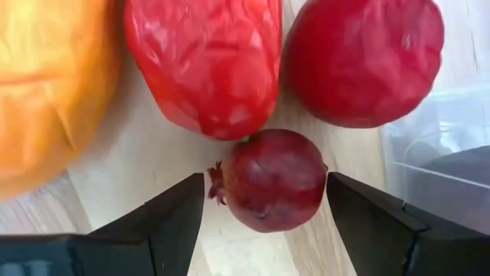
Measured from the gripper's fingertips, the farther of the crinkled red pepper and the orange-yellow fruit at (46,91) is the orange-yellow fruit.
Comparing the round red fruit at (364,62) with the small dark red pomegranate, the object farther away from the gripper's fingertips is the round red fruit.
